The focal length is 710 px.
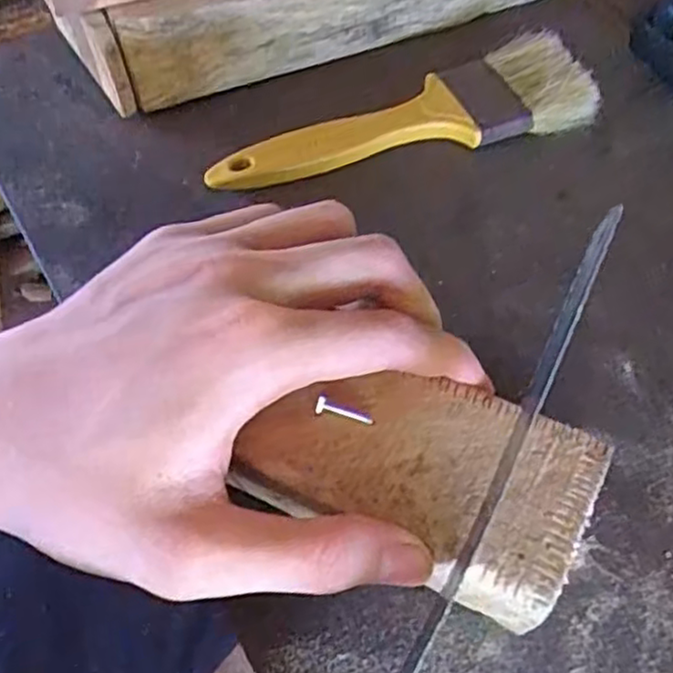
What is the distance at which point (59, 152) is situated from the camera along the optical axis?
30.2cm

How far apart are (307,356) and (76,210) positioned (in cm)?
15.1

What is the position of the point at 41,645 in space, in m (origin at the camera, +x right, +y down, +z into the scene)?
(-0.142, 0.148, 0.340)

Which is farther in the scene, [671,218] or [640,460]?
[671,218]

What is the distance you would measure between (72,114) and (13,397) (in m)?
0.18

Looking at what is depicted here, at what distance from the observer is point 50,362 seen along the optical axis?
0.18 m

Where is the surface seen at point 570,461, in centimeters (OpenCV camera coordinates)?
(6.7, 3.6, 20.2)

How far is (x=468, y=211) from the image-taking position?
29.6 centimetres

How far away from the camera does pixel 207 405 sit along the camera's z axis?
0.17 meters

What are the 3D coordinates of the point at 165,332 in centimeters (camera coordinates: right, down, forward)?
(-4.3, -0.1, 17.9)

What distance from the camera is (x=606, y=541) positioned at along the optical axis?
0.723 feet

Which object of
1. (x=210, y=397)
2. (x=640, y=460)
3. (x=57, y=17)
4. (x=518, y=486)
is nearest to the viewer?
(x=210, y=397)

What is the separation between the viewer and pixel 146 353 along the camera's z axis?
177mm

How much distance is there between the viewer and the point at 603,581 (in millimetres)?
214

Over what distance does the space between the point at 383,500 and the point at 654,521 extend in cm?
9.4

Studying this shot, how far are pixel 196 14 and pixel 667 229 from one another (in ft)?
0.71

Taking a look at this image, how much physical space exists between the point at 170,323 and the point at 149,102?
0.555 ft

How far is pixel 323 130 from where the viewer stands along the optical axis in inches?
11.89

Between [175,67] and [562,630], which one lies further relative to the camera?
[175,67]

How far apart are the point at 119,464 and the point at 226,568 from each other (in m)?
0.04

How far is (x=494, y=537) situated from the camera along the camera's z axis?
188 mm

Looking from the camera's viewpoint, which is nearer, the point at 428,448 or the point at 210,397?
the point at 210,397

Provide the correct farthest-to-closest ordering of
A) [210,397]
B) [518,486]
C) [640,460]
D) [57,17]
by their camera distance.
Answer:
[57,17]
[640,460]
[518,486]
[210,397]
